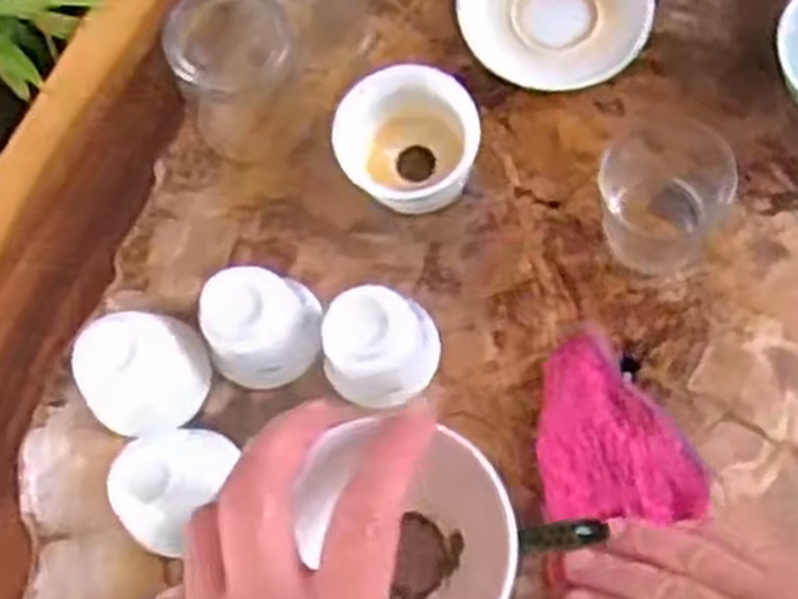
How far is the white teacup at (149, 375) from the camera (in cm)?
44.4
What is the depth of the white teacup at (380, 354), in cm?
45.5
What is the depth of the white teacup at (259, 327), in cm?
45.6
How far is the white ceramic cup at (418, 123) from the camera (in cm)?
48.6
